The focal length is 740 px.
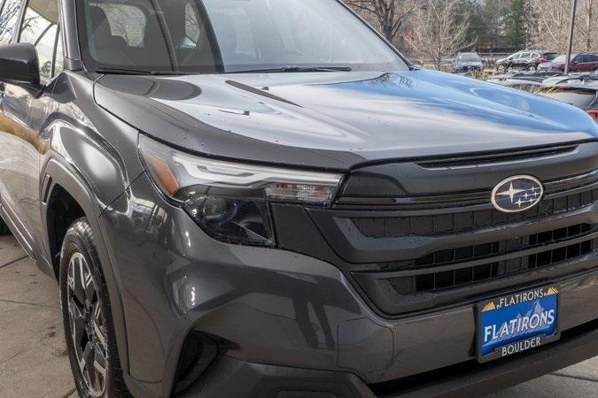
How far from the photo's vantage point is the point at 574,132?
248cm

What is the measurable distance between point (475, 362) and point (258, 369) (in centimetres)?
70

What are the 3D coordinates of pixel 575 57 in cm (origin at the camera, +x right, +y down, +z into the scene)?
(1446, -739, 3858)

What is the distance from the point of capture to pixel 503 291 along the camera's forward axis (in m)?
2.23

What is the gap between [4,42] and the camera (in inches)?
174

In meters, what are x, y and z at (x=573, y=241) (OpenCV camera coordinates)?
(0.89, 0.14, 2.38)

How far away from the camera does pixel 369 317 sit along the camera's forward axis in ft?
6.55

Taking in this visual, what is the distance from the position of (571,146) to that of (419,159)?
0.63 m

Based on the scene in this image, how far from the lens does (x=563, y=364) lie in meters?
2.44

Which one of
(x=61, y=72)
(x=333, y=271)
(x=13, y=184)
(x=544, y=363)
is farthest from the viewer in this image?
(x=13, y=184)

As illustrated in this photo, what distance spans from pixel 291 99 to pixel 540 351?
1.18 m

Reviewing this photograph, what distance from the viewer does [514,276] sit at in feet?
7.38

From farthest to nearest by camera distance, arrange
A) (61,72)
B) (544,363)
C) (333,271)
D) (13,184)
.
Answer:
(13,184)
(61,72)
(544,363)
(333,271)

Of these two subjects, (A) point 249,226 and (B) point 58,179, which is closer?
(A) point 249,226

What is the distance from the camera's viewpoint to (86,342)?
9.05 ft

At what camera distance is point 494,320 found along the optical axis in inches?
86.9

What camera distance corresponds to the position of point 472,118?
2452 mm

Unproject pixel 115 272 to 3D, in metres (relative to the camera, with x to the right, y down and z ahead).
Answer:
(-0.56, 0.23, 2.25)

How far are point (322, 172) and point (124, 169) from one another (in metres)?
0.64

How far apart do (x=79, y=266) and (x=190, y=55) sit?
1.03 meters

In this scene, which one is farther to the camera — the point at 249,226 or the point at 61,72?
the point at 61,72

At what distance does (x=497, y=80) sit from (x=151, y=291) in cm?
2102
